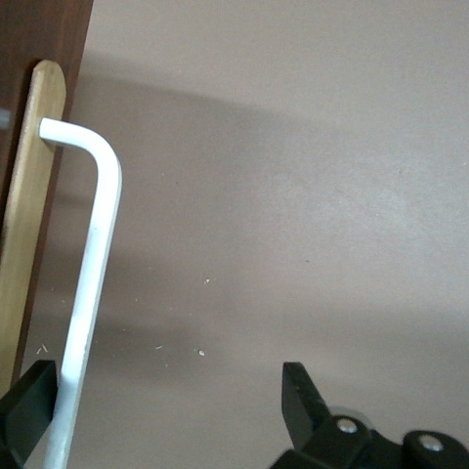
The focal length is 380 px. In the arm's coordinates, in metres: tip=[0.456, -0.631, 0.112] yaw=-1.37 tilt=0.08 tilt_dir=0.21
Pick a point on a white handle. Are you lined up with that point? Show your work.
White handle: at (53, 131)
Going straight down, the gripper lands at: (181, 319)
Offset right in the image ≈ -0.038 m
Offset up in the image ≈ 0.102 m
Image right, in the arm's axes = (cos(yaw), sin(yaw)) = (cos(-1.37), sin(-1.37)) = (0.199, -0.980)
Image up, in the arm's axes = (-sin(yaw), cos(yaw)) = (0.980, 0.199)
Move = offset right × image right + offset up × image up = -0.038 × (0.199, -0.980) + 0.102 × (0.980, 0.199) = (0.092, 0.058) m
Target = tip + move = (0.456, -0.631) + (0.092, 0.058) = (0.548, -0.573) m
Distance to move = √(0.092² + 0.058²) = 0.109 m
Lined up (within 0.02 m)? 0.109 ≥ 0.02, so no
